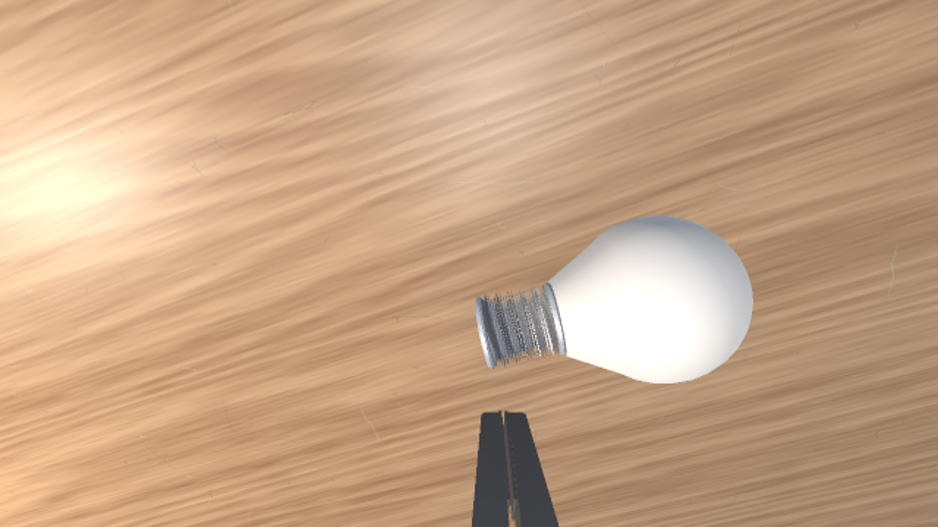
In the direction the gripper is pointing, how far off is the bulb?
2.5 centimetres
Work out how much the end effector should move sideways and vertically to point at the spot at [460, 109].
left by 1.0 centimetres; up by 6.3 centimetres
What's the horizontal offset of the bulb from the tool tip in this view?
right by 3.8 centimetres
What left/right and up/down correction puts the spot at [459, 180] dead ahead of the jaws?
left by 1.1 centimetres; up by 3.9 centimetres
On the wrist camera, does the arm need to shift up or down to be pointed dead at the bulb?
up
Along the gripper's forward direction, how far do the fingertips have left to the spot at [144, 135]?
7.1 centimetres
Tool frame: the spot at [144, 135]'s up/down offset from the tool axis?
up by 5.5 centimetres
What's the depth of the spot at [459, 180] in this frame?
15.1 centimetres
